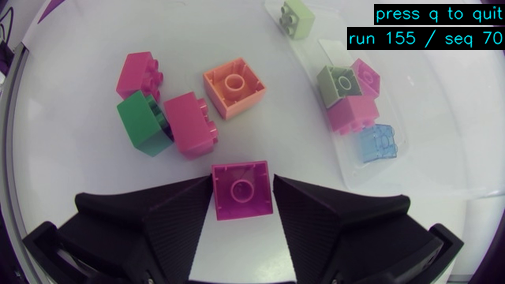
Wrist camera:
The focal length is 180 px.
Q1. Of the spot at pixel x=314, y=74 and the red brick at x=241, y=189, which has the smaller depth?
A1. The red brick at x=241, y=189

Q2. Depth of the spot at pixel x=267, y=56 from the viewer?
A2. 155 millimetres

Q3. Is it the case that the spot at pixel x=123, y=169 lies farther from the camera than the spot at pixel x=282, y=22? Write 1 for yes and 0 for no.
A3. 0

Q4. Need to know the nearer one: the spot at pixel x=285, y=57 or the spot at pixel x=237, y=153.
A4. The spot at pixel x=237, y=153

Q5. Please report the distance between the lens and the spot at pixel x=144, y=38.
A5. 142 millimetres

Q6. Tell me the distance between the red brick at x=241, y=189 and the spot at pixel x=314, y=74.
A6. 123 millimetres

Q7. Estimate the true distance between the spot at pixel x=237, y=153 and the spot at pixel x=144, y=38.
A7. 148 millimetres

